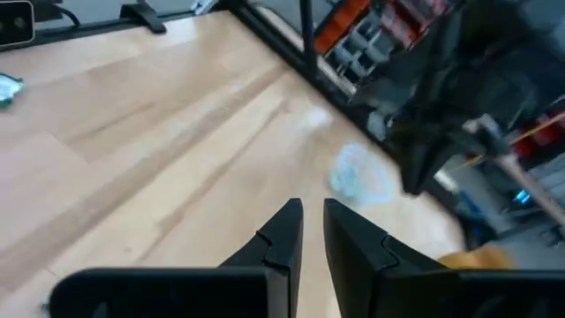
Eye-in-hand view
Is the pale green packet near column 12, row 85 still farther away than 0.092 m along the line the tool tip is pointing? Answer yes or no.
Yes

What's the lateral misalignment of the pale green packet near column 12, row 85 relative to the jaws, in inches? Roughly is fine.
left: 10

